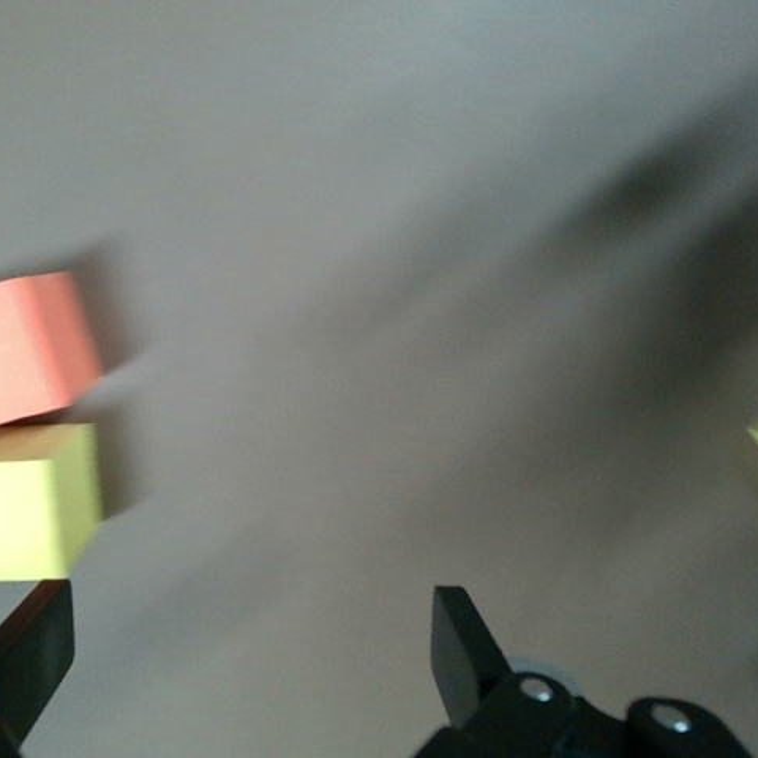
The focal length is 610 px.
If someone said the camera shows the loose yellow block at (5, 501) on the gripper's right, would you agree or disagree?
disagree

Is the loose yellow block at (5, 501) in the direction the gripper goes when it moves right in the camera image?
no

